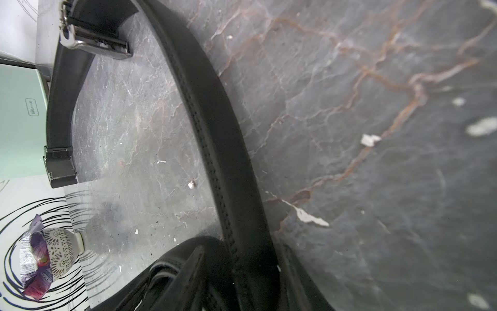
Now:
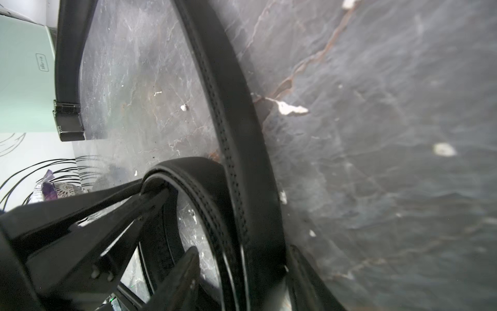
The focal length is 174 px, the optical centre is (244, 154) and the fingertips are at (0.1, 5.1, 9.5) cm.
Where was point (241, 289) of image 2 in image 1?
out of view
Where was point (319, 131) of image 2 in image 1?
[343, 248]
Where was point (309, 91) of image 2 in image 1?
[330, 207]
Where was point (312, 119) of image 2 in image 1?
[334, 234]
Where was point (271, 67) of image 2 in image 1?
[287, 173]
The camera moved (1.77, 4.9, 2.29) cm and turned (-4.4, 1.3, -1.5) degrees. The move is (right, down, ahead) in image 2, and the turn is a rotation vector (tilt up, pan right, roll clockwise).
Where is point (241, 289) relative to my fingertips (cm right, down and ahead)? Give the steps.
Match in image 1: out of view, so can't triangulate
Depth ≈ 8.2 cm
Right of the camera ≈ -0.1 cm
Down from the camera ≈ 5.9 cm
From the fingertips = (right, down, depth) - fingertips = (-0.1, 5.9, 8.2) - (0.1, 5.1, 9.5) = (-0.2, 0.8, -1.3) cm
Is that point where the fingertips would close? yes
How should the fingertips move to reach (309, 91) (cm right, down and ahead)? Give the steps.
Match in image 1: (330, 207)
Lens distortion: small, but non-square pixels can throw off triangulation
Depth ≈ 7.8 cm
Right of the camera = (x - centre x) * depth / focal length = (309 - 244) * 7.8 / 174 = 2.9 cm
Down from the camera = (y - centre y) * depth / focal length = (91 - 154) * 7.8 / 174 = -2.8 cm
From the fingertips = (right, down, depth) - fingertips = (2.9, -2.8, 7.8) - (0.1, 5.1, 9.5) = (2.8, -7.9, -1.7) cm
Is that point where the fingertips would close? no
